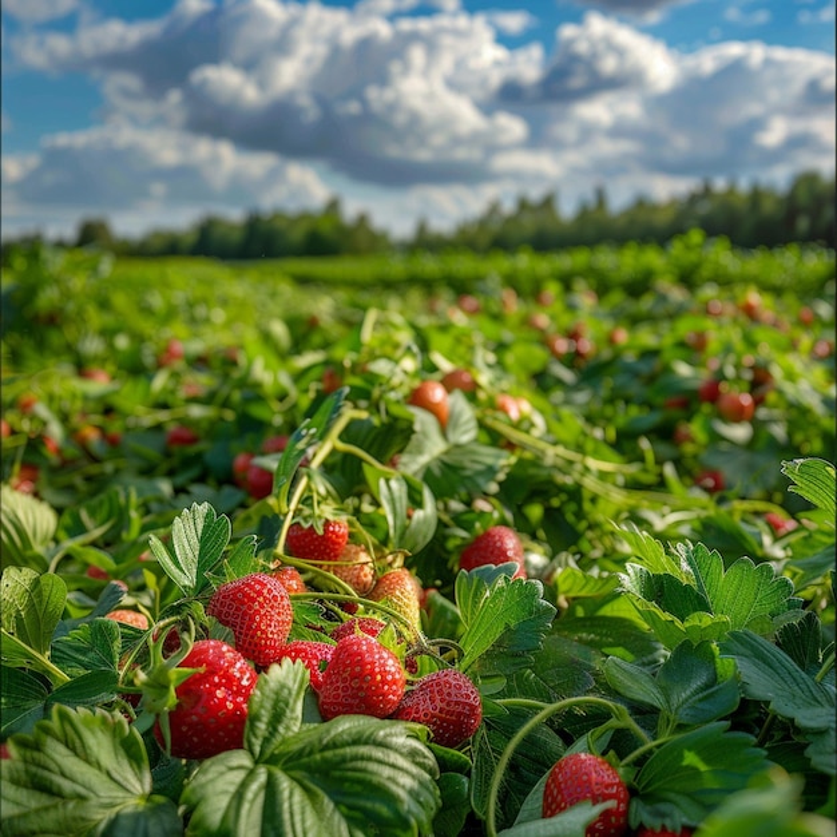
the strawberry leaf at <317, 778> to the green leaf at <788, 691> dist (cm):
15
lens-to-strawberry leaf at <317, 778> distance (cm):
40
the green leaf at <788, 691> camera range (cm):
43
